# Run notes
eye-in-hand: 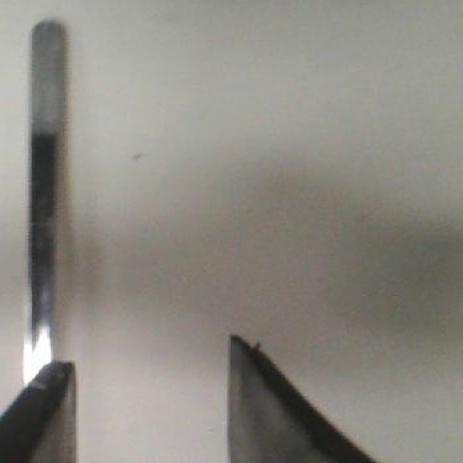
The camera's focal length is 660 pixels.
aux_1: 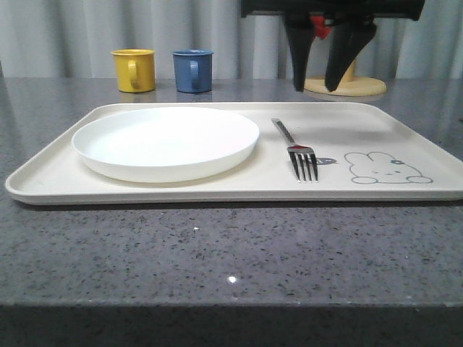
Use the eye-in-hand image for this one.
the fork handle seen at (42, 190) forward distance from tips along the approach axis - 2.8 inches.
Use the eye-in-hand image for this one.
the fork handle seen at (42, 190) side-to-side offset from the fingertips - Left by 1.2 inches.
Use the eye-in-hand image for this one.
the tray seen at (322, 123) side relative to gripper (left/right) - Right.
